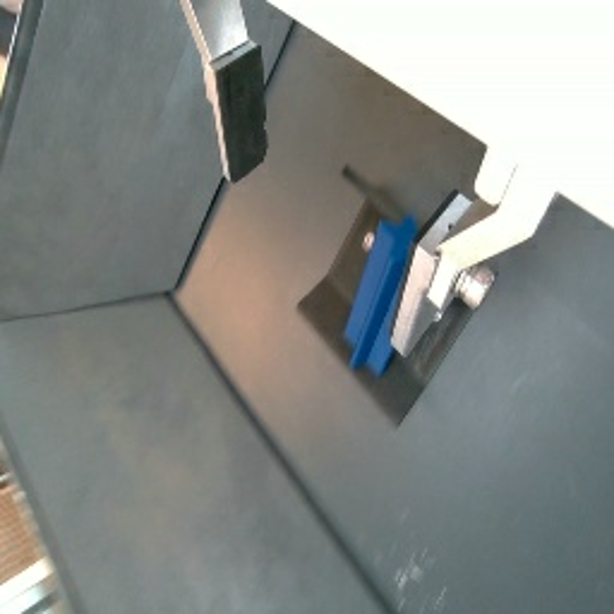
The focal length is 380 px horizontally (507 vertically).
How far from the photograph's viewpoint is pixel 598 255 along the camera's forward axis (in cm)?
27.1

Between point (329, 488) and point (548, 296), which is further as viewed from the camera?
point (329, 488)

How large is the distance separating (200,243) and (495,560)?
38.2 centimetres

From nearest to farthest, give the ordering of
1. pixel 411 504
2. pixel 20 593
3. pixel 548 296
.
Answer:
pixel 548 296 < pixel 411 504 < pixel 20 593

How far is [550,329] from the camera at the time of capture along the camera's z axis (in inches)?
11.24

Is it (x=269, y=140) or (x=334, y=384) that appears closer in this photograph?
(x=334, y=384)

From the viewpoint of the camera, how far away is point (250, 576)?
34.9 centimetres

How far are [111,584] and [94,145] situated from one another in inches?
12.90

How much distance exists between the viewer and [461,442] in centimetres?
31.7

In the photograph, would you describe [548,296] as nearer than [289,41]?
Yes

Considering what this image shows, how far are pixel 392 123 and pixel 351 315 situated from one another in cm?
13.9

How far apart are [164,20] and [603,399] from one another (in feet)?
1.472

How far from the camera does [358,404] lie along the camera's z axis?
1.183 ft

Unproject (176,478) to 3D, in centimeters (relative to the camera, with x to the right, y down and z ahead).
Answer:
(-12.7, 13.2, 38.2)

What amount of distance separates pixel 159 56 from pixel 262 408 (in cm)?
29.3

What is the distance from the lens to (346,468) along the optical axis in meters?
0.368

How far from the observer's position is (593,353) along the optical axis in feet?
0.898

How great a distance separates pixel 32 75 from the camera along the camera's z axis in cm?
36.3

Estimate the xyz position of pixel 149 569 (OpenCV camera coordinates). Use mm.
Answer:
(-140, 185, 347)

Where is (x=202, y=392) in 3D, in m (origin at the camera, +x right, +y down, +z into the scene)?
(-0.110, 0.072, 0.422)

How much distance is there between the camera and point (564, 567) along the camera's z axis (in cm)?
28.5

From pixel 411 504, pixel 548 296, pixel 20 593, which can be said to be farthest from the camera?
pixel 20 593

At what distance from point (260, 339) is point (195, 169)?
0.523 feet
